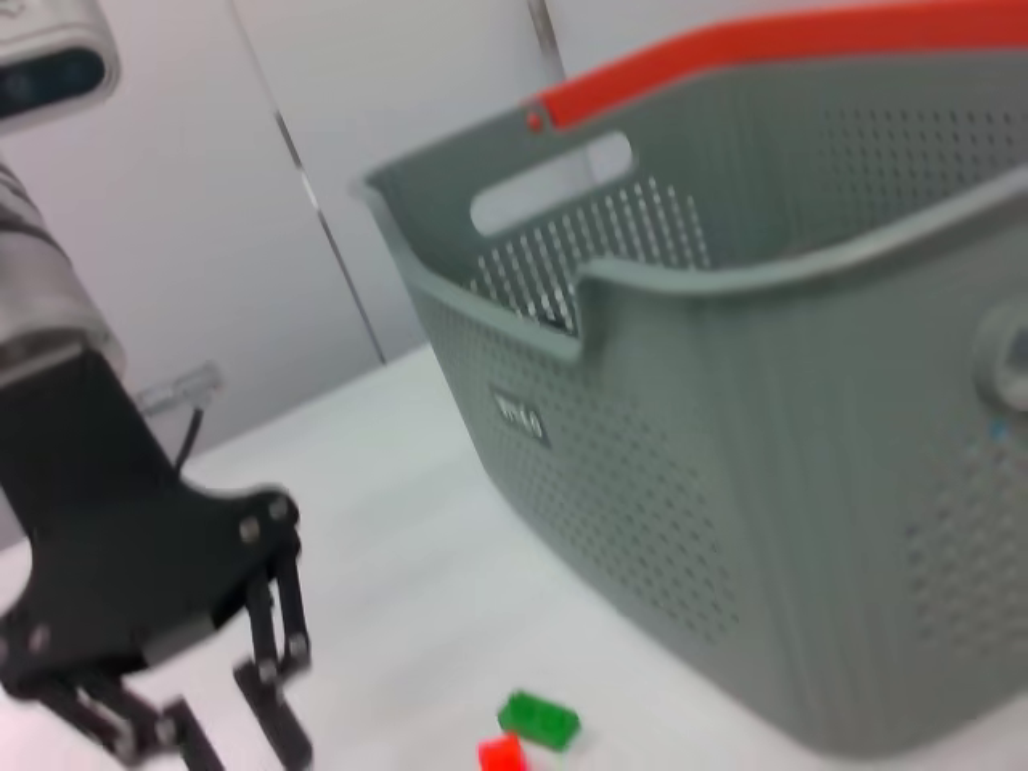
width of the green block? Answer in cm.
1.6 centimeters

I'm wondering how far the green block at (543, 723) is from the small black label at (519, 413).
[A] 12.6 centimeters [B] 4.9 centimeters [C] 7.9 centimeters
A

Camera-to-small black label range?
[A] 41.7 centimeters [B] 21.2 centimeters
A

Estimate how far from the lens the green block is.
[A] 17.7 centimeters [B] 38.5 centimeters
B

